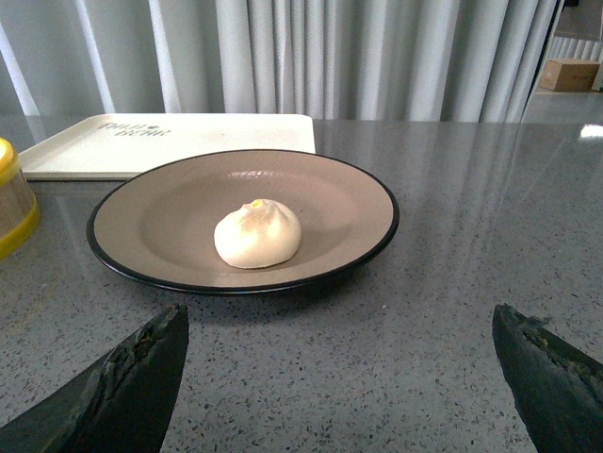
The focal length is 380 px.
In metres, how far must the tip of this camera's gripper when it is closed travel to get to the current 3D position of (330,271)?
0.112

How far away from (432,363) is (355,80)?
0.583m

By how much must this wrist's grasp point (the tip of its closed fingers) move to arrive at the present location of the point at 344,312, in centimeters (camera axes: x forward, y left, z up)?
(14.9, -2.0, -3.2)

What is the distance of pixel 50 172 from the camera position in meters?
0.436

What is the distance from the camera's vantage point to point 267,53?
63.3cm

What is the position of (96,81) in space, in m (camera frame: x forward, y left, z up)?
(0.691, 0.382, 0.278)

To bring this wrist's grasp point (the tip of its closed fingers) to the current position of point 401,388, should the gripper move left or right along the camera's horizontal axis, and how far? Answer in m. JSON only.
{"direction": "right", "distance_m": 0.046}

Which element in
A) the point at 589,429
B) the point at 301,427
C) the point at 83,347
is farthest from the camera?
the point at 83,347

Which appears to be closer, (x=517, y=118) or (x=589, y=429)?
(x=589, y=429)

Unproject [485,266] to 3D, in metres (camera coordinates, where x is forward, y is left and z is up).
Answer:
(0.298, -0.147, -0.028)

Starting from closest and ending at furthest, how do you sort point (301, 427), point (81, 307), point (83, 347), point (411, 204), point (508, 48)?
1. point (301, 427)
2. point (83, 347)
3. point (81, 307)
4. point (411, 204)
5. point (508, 48)

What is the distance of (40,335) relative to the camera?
23.2 centimetres

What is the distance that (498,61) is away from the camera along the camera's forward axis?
63.5 cm

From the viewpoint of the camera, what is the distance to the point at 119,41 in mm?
645

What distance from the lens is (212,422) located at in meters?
0.183

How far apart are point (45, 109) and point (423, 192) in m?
0.710

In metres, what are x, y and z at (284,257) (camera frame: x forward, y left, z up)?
(0.251, 0.012, -0.017)

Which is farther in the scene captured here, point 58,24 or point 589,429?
point 58,24

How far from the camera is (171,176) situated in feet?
1.097

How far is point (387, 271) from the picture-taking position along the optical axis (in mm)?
291

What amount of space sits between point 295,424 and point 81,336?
5.71 inches

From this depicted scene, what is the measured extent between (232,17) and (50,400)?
661 mm

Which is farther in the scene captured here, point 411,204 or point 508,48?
point 508,48

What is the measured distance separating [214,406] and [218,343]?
4.2 centimetres

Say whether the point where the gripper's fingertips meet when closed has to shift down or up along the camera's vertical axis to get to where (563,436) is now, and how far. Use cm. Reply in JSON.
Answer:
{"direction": "down", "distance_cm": 1.9}

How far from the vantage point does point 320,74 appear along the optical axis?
0.650 metres

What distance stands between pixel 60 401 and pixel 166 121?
668mm
